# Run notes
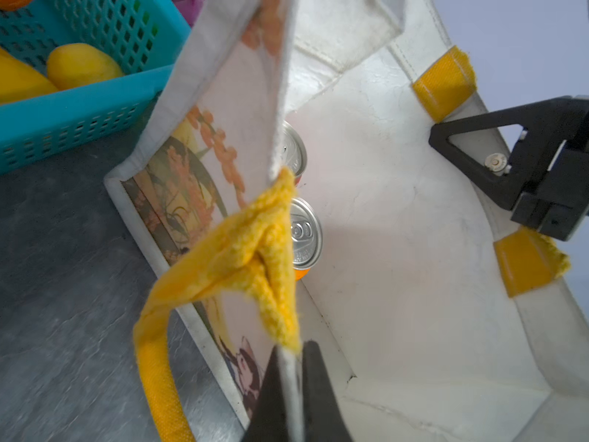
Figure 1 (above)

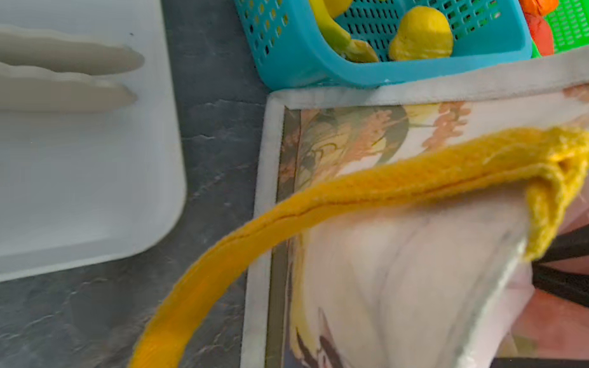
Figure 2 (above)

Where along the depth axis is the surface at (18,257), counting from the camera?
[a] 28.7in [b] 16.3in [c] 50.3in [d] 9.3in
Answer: d
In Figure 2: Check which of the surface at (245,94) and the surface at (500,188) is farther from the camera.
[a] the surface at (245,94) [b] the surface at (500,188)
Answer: a
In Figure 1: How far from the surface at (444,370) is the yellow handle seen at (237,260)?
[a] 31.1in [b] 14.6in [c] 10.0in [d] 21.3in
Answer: c
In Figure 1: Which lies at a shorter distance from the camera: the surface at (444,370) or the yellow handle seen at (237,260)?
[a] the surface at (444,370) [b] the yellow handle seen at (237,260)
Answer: b
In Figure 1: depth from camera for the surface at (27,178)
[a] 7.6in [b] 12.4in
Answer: a
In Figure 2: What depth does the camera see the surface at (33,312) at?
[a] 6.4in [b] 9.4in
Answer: b
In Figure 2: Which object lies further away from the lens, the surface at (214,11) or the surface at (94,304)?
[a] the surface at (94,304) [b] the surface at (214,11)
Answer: b
